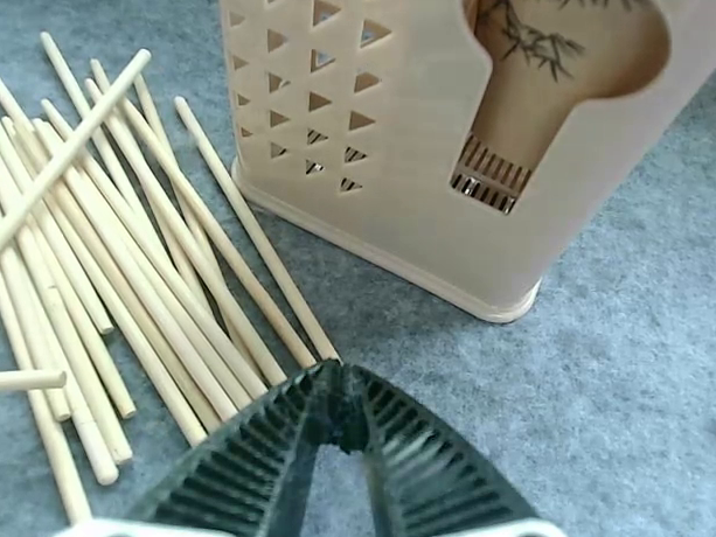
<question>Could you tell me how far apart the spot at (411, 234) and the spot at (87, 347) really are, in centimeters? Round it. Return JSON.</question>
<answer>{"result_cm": 12}</answer>
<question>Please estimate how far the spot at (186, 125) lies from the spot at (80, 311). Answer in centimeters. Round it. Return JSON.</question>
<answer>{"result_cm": 10}</answer>
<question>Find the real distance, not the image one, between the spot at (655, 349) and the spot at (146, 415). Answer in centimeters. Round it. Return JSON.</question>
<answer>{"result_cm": 20}</answer>
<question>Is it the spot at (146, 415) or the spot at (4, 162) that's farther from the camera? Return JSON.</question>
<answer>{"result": "spot at (4, 162)"}</answer>
